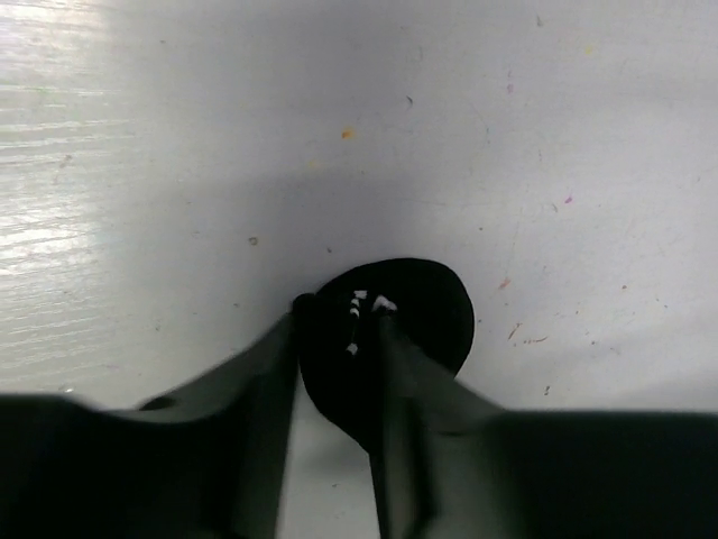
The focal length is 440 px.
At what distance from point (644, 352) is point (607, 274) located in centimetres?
7.1

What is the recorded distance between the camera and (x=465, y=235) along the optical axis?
0.164m

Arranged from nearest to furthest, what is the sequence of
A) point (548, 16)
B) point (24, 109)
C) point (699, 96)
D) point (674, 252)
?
point (24, 109) → point (548, 16) → point (699, 96) → point (674, 252)

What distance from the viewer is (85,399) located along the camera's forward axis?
5.58 inches

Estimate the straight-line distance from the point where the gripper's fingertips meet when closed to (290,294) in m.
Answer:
0.020

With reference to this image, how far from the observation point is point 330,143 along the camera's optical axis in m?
0.133

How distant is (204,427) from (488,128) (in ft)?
0.423

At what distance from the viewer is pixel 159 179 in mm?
121

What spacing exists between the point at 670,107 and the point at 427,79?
4.25 inches

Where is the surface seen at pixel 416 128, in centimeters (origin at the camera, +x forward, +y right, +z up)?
(14.0, 1.9, 4.6)

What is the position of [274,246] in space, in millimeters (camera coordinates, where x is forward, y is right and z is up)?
(141, -27, 8)

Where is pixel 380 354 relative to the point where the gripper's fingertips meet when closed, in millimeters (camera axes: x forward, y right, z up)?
(5, 14, -11)

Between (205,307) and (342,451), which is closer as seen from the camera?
(205,307)

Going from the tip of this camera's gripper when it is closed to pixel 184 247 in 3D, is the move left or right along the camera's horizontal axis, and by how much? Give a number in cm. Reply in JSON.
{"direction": "left", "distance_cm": 4.6}

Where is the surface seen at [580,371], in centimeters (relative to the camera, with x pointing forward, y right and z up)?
(22.7, 11.6, -5.1)

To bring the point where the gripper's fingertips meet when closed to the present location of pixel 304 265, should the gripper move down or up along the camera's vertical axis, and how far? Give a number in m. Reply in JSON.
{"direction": "up", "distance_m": 0.020}

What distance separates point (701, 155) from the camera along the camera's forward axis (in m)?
0.188

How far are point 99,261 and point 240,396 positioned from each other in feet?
0.235

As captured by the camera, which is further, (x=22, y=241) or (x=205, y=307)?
(x=205, y=307)

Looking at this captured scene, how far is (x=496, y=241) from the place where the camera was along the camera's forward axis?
17.1cm

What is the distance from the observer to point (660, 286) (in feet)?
0.718

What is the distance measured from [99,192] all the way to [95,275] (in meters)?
0.025

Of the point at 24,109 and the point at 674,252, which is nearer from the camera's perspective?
the point at 24,109

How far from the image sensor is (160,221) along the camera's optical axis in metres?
0.126

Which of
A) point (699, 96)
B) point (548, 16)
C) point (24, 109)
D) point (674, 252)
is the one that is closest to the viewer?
point (24, 109)

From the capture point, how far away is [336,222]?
14.5cm

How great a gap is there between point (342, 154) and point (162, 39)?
0.056 meters
